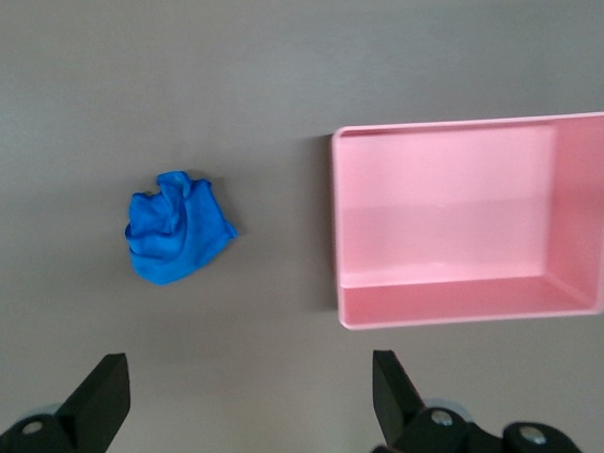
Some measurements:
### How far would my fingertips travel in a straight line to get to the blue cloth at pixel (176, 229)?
40.7 centimetres

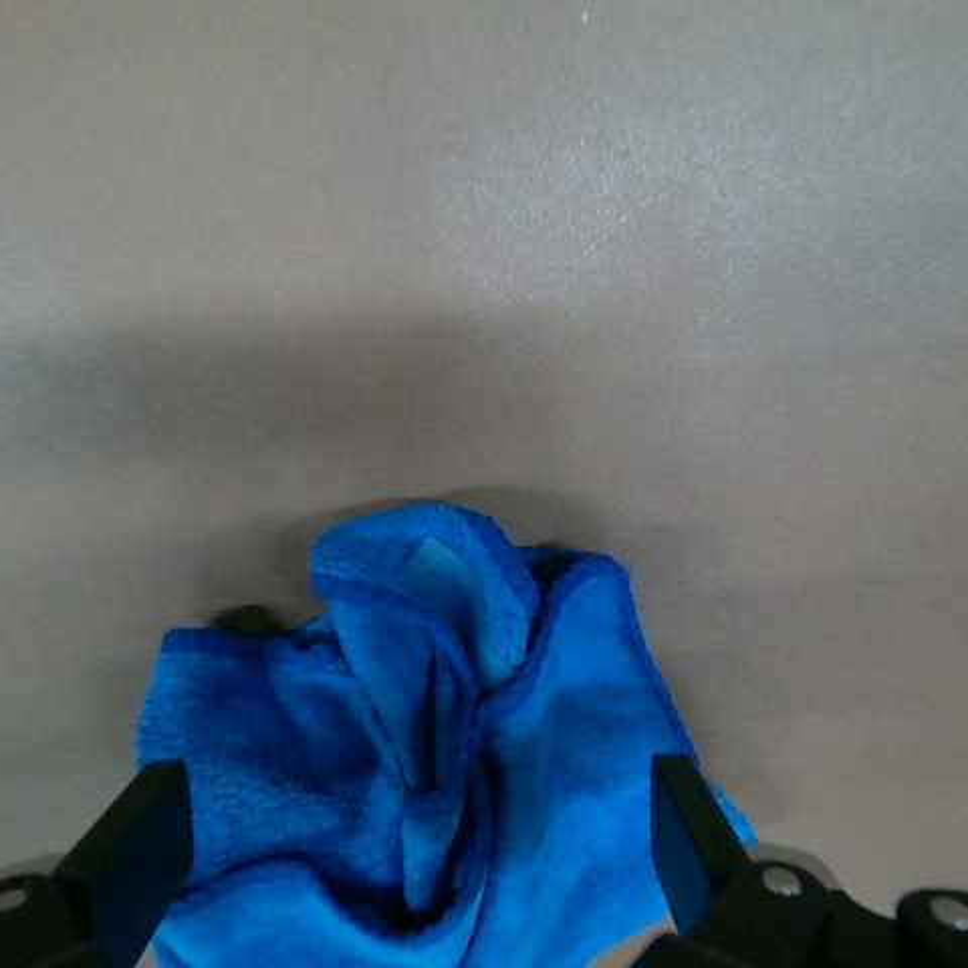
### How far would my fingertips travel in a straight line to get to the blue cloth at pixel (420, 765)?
1.2 centimetres

